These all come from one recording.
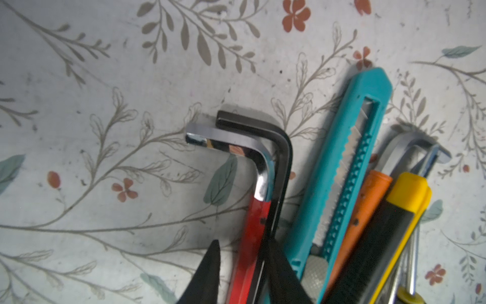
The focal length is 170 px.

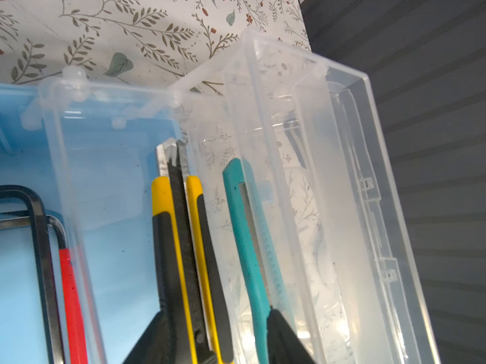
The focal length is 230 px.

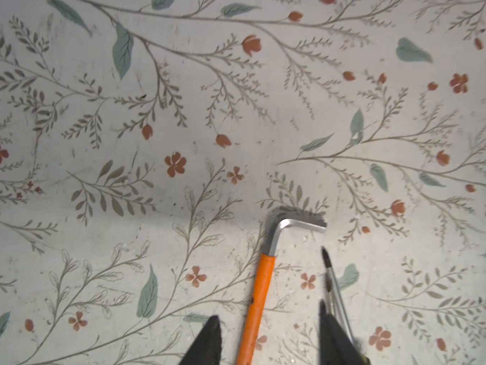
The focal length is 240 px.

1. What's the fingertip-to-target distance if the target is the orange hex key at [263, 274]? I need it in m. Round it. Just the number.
0.08
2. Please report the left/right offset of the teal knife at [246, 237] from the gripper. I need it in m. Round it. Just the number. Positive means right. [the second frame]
0.02
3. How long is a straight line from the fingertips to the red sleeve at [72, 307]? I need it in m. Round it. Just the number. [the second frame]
0.13
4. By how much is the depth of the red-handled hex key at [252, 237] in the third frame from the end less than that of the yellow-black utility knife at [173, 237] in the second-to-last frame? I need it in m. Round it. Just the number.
0.02
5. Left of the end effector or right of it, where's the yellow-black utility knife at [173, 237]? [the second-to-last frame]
left
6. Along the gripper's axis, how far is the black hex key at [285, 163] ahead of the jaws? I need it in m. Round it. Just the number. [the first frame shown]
0.02
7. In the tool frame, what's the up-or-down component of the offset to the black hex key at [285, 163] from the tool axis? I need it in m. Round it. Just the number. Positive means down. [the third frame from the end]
-0.04
